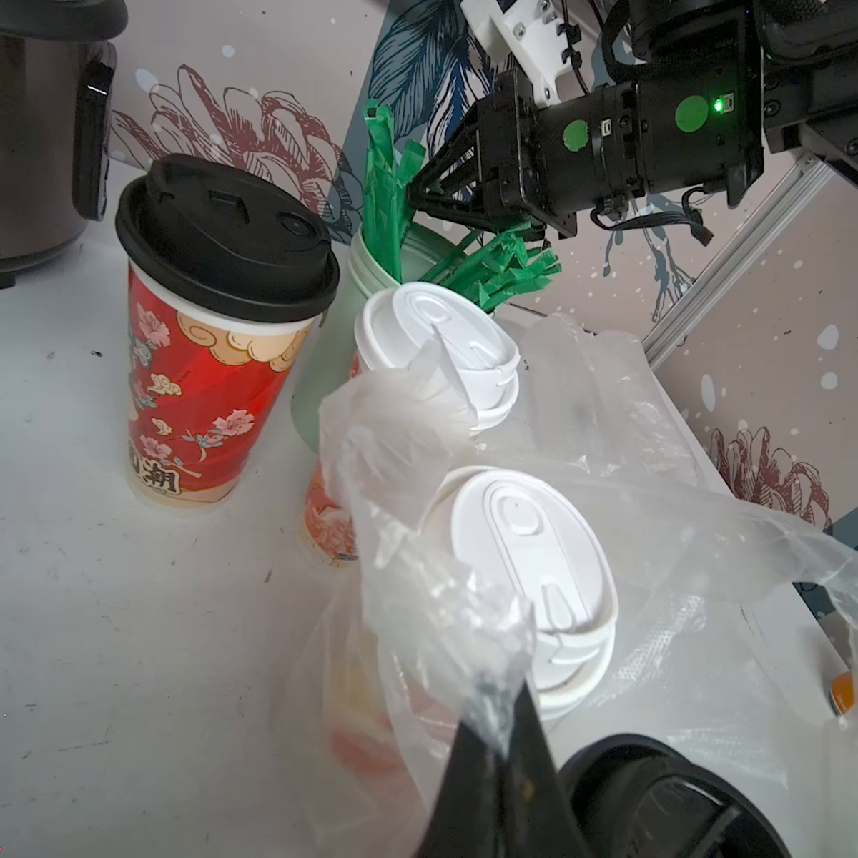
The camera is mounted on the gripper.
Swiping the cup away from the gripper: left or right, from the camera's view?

Left

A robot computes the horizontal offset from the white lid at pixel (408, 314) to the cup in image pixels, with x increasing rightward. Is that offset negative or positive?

Negative

